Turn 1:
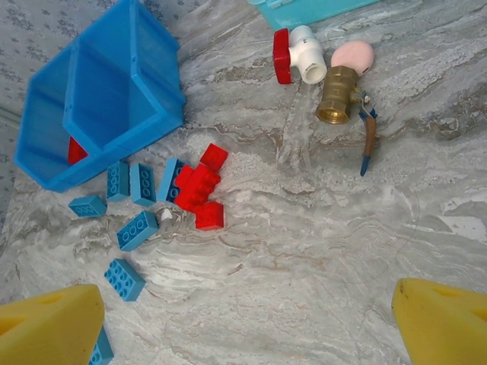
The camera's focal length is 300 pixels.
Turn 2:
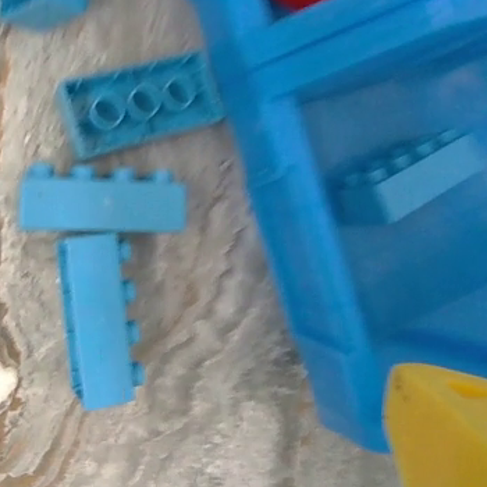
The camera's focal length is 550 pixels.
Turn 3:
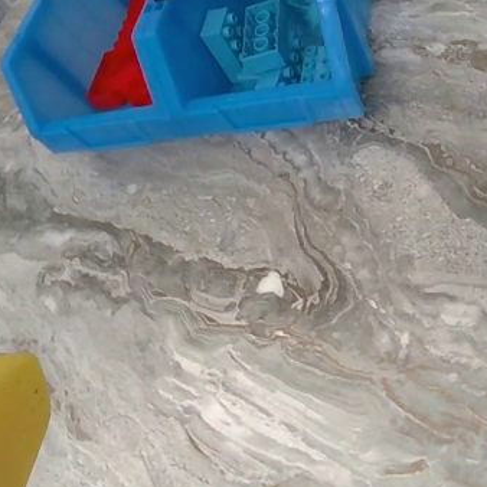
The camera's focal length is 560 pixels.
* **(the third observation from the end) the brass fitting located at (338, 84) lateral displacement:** Right: 10 centimeters.
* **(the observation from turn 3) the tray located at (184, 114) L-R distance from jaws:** Left: 10 centimeters.
